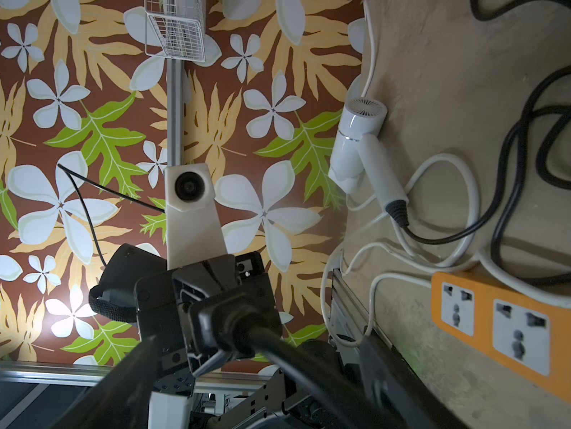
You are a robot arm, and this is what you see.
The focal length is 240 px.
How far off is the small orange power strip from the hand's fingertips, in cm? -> 18.4
